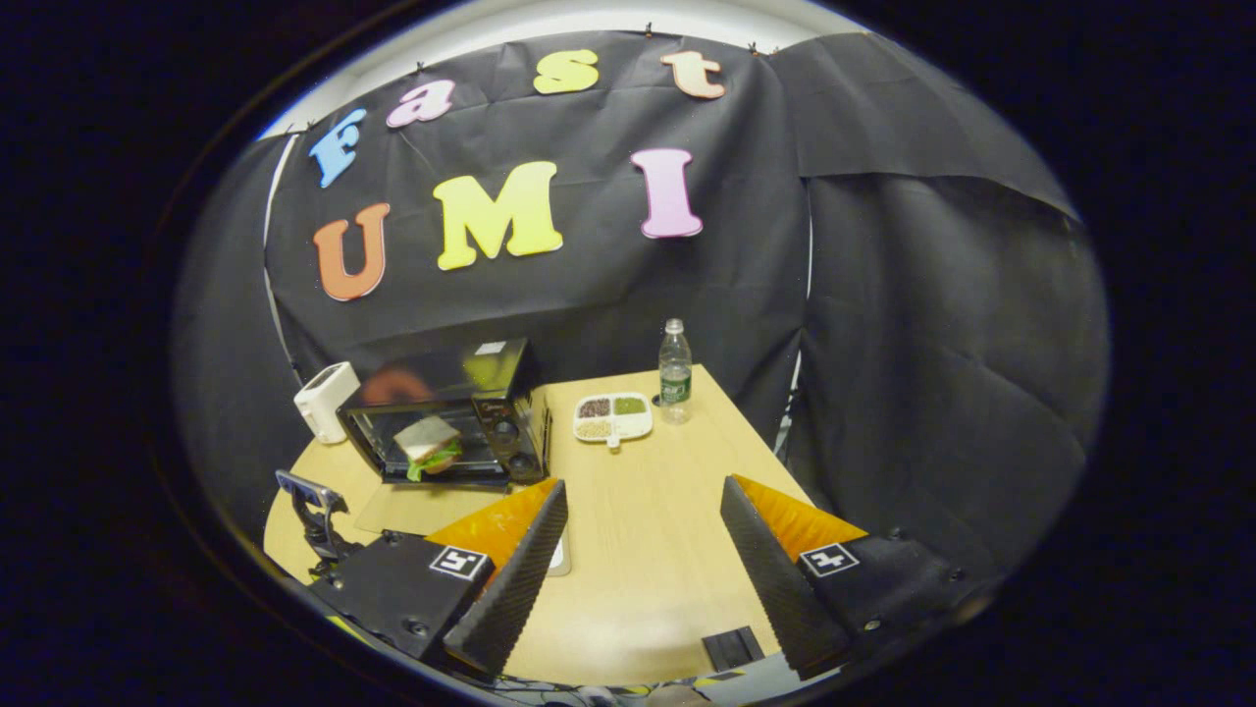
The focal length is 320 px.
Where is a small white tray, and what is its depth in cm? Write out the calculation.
Location: (630, 425)
Edges: (573, 420), (652, 420)
Span in the image = 652 - 573 = 79 px
Actual span ≈ 15.8 cm
Distance from the camera = focal length × actual span / span in the image = 320 × 15.8 / 79 = 64.0 cm
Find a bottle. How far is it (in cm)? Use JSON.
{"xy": [673, 352], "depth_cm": 54.5}
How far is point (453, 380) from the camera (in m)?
0.434
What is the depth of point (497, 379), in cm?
42.9
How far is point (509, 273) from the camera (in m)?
0.738
